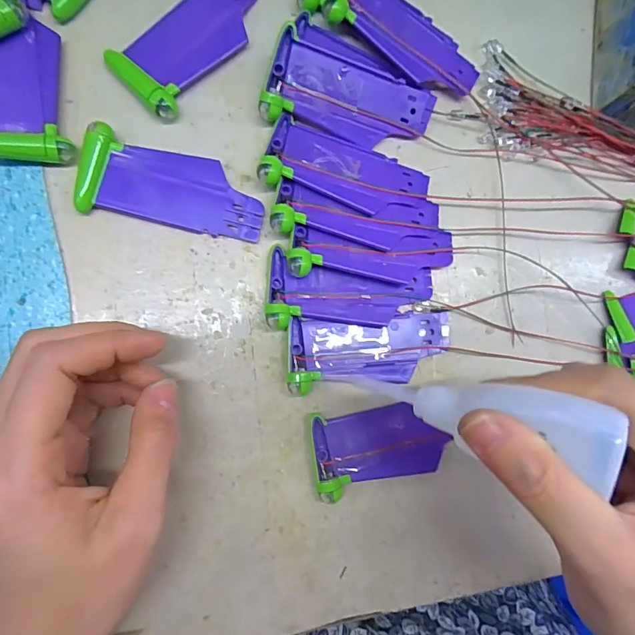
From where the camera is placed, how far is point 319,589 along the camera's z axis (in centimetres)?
21.7

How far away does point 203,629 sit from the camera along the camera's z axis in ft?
0.672

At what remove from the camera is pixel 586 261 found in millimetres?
255

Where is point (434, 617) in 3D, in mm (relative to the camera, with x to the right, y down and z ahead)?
(94, 240, 337)

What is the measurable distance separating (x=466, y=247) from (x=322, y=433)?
133 mm

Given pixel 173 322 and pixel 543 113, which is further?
pixel 543 113

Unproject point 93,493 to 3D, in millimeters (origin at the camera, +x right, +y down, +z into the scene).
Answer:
(-84, 66, 158)

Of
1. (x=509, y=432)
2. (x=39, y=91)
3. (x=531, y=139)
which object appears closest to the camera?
(x=509, y=432)

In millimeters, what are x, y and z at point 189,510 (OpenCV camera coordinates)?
(-63, 96, 209)

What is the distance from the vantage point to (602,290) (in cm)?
25.3

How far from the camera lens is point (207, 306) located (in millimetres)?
219

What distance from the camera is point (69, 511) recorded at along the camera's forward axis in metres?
0.147

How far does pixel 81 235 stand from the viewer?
21.0 centimetres

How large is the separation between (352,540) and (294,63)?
0.249m

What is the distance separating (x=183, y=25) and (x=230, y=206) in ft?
0.321

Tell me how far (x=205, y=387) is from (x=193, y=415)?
16 millimetres

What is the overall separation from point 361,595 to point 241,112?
264 mm

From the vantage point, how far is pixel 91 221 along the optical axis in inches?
8.31

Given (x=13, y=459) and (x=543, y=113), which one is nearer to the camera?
(x=13, y=459)

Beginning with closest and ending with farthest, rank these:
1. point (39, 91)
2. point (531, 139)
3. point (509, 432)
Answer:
point (509, 432), point (39, 91), point (531, 139)

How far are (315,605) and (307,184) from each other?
217mm

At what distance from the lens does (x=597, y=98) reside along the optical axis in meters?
0.256
